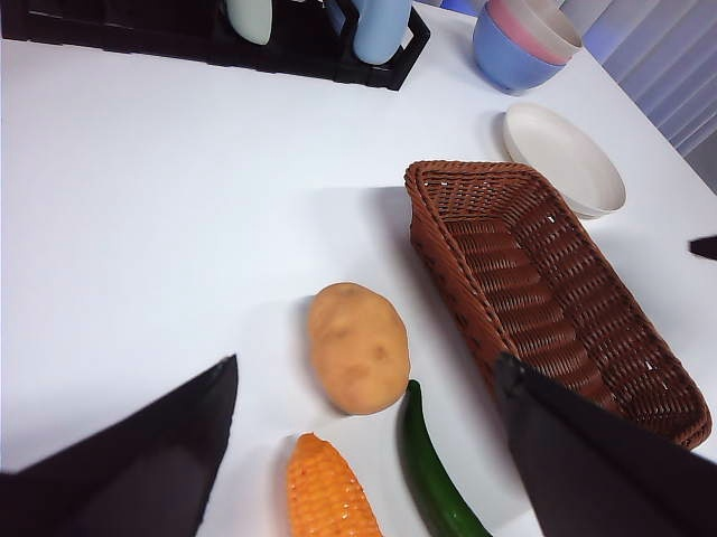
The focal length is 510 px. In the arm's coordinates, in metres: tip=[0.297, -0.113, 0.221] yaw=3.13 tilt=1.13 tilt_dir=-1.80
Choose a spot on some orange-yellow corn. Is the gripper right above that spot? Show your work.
Orange-yellow corn: at (327, 500)
Spot straight below the gripper: below the picture
Error right in the picture: about 0.047 m
Error up in the picture: about 0.017 m
Picture right, in the arm's axes = (cos(yaw), sin(yaw)) = (cos(3.13), sin(3.13)) = (-1.000, 0.012)
Picture up, in the arm's axes = (-sin(yaw), cos(yaw)) = (-0.012, -1.000)
Move = error right * picture right + error up * picture up = 0.047 * (-1.000, 0.012) + 0.017 * (-0.012, -1.000) = (-0.047, -0.016) m
Goal = tip + move = (0.297, -0.113) + (-0.047, -0.016) = (0.250, -0.129) m
Distance to move = sqrt((-0.047)^2 + (-0.016)^2) = 0.050 m
Lined up (within 0.02 m)? 0.050 >= 0.02, so no
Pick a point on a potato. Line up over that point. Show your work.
Potato: at (356, 330)
Spot straight below the gripper: below the picture
Error right in the picture: about 0.055 m
Error up in the picture: about 0.113 m
Picture right, in the arm's axes = (cos(yaw), sin(yaw)) = (cos(3.13), sin(3.13)) = (-1.000, 0.012)
Picture up, in the arm's axes = (-sin(yaw), cos(yaw)) = (-0.012, -1.000)
Move = error right * picture right + error up * picture up = 0.055 * (-1.000, 0.012) + 0.113 * (-0.012, -1.000) = (-0.056, -0.112) m
Goal = tip + move = (0.297, -0.113) + (-0.056, -0.112) = (0.241, -0.225) m
Distance to move = sqrt((-0.056)^2 + (-0.112)^2) = 0.125 m
Lined up before moving (within 0.02 m)? 0.125 >= 0.02, so no
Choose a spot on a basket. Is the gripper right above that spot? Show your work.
Basket: at (531, 291)
Spot straight below the gripper: below the picture
Error right in the picture: about 0.253 m
Error up in the picture: about 0.239 m
Picture right, in the arm's axes = (cos(yaw), sin(yaw)) = (cos(3.13), sin(3.13)) = (-1.000, 0.012)
Picture up, in the arm's axes = (-sin(yaw), cos(yaw)) = (-0.012, -1.000)
Move = error right * picture right + error up * picture up = 0.253 * (-1.000, 0.012) + 0.239 * (-0.012, -1.000) = (-0.256, -0.236) m
Goal = tip + move = (0.297, -0.113) + (-0.256, -0.236) = (0.041, -0.349) m
Distance to move = sqrt((-0.256)^2 + (-0.236)^2) = 0.348 m
Lined up (within 0.02 m)? 0.348 >= 0.02, so no
